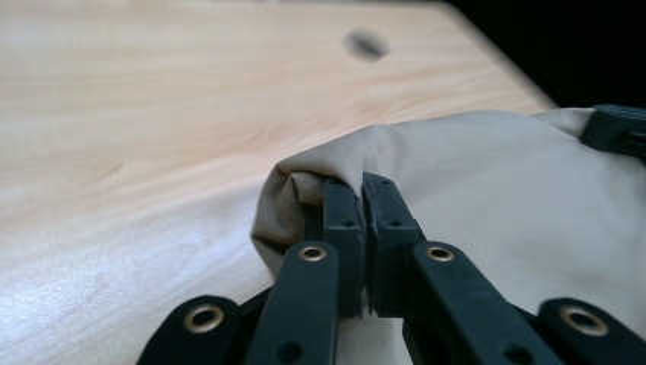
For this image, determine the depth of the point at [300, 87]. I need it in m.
I'd say 0.296 meters.

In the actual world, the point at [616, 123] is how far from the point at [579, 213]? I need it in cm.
That's roughly 6.2 centimeters.

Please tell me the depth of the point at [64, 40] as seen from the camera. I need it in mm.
It's about 231 millimeters away.

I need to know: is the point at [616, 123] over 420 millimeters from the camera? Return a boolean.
False

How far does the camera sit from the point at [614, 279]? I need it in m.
Roughly 0.184 meters.

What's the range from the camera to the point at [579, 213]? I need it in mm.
About 194 millimeters from the camera.

